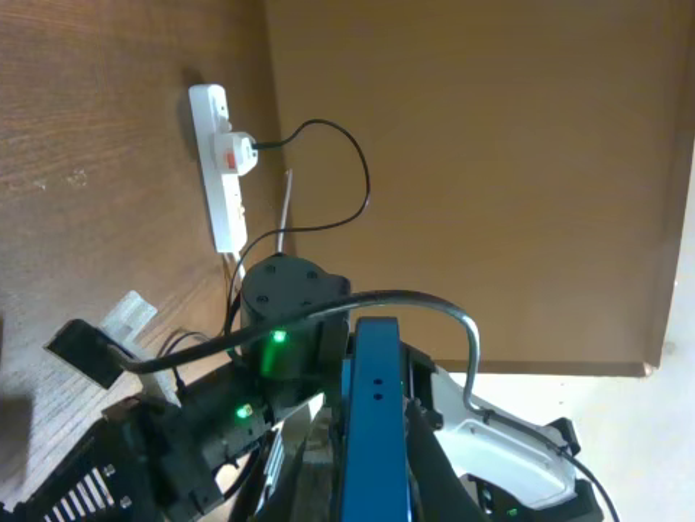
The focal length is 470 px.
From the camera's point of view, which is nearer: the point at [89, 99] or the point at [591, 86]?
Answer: point at [89, 99]
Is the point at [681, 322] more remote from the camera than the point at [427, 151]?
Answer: yes
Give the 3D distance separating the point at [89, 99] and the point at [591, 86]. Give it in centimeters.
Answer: 82.5
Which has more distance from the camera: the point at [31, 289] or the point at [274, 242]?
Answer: point at [274, 242]
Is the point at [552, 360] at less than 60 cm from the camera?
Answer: no
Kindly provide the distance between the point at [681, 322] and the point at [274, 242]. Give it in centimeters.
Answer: 271.0
